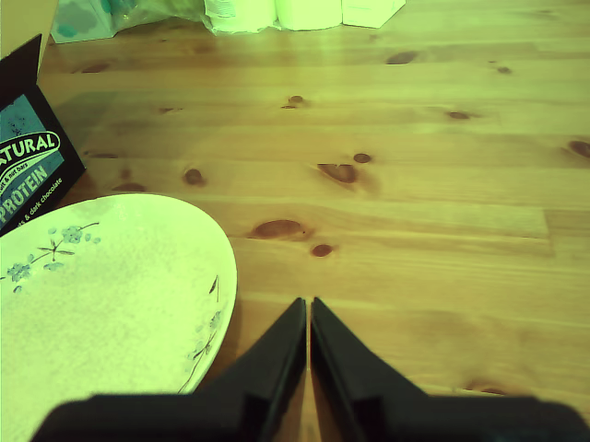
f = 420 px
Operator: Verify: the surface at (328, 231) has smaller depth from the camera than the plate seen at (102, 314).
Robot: No.
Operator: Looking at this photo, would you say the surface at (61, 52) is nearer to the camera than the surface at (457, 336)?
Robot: No.
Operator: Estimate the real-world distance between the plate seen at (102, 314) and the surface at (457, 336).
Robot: The vector from the plate seen at (102, 314) to the surface at (457, 336) has a length of 214 millimetres.
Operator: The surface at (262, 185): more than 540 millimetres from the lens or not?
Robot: No.
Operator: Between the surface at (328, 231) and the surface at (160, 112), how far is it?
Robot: The surface at (160, 112) and the surface at (328, 231) sit about 272 millimetres from each other.
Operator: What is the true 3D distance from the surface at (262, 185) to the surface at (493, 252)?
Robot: Going straight from the surface at (262, 185) to the surface at (493, 252) covers 184 millimetres.
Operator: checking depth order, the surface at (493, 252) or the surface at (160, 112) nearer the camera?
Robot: Between the surface at (160, 112) and the surface at (493, 252), the nearer to the camera turns out to be the surface at (493, 252).
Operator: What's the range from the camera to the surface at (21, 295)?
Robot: The camera is separated from the surface at (21, 295) by 280 millimetres.
